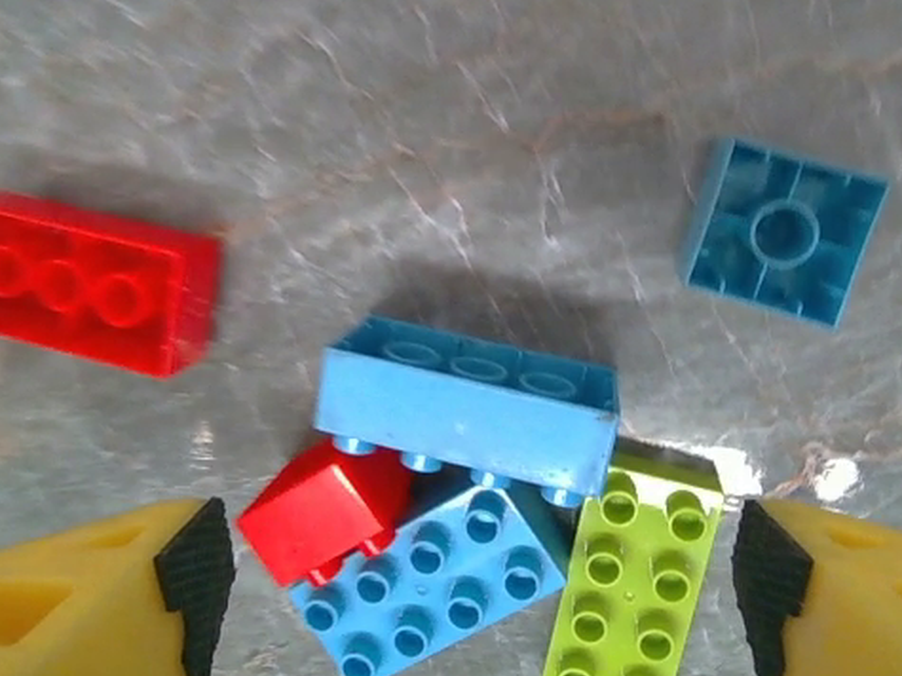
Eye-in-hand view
Prompt: If a strip of tape covers one side edge of the picture far enough to hide the long red brick at (76, 283) but not the flat blue brick at (424, 583), which edge is it on: right or left?
Response: left

Prompt: If the robot must leave behind whichever item appears nearer the bottom of the photo, which of the upside-down blue square brick at (785, 230) or the flat blue brick at (424, 583) does it take?
Response: the upside-down blue square brick

Prompt: To slide the upside-down blue square brick at (785, 230) toward the small red brick at (323, 511), which way should I push it, left or right, from the camera's view?
Response: left

Prompt: Reading the photo as a north-up map, which of the yellow-green brick at (633, 599) or the long red brick at (76, 283) would you reach first when walking in from its northern edge?
Response: the long red brick

Prompt: Moving a pointer leftward across the image, is the long red brick at (76, 283) reached after the upside-down blue square brick at (785, 230)?
Response: yes

Prompt: Which side of the yellow-green brick at (633, 599), left or right from the camera's view, can a gripper come in from sideways with no risk of bumping the small red brick at (323, 511)?
Response: right

